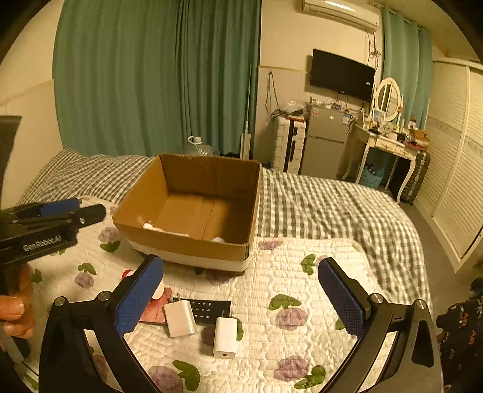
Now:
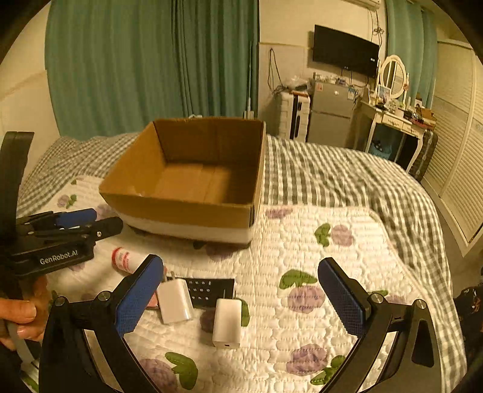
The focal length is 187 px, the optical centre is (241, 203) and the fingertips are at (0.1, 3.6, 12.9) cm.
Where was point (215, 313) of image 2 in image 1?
[215, 329]
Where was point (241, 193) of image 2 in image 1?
[237, 227]
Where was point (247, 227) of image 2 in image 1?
[242, 260]
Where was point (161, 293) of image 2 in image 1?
[169, 312]
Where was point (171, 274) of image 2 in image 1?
[176, 296]
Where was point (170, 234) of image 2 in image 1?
[174, 261]
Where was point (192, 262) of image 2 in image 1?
[194, 285]
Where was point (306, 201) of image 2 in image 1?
[295, 234]
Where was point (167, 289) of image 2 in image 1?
[173, 308]
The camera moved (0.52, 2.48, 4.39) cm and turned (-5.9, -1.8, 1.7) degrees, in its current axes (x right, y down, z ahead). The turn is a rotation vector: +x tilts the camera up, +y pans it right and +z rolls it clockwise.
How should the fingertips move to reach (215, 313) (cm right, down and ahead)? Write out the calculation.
In image 1: (215, 329)
Lens distortion: too large to triangulate
Depth ≈ 16.7 cm
Right of the camera ≈ -2.7 cm
Down from the camera ≈ 11.3 cm
Offset = (right, down, depth) - fingertips = (-2.7, 11.3, 16.7) - (0.1, 3.6, 12.9) = (-2.8, 7.7, 3.8) cm
If I closed now, would that point be between the fingertips? no
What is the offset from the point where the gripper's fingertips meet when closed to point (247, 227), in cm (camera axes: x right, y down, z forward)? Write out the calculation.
In image 1: (242, 260)
Lens distortion: too large to triangulate
Depth ≈ 21.4 cm
Right of the camera = (x - centre x) * depth / focal length = (247 - 241) * 21.4 / 187 = 0.7 cm
Down from the camera = (y - centre y) * depth / focal length = (227 - 203) * 21.4 / 187 = 2.7 cm
Offset = (right, down, depth) - fingertips = (0.7, 2.7, 21.4) - (0.1, 3.6, 12.9) = (0.6, -0.9, 8.5) cm
If I closed now, would that point be between the fingertips? no
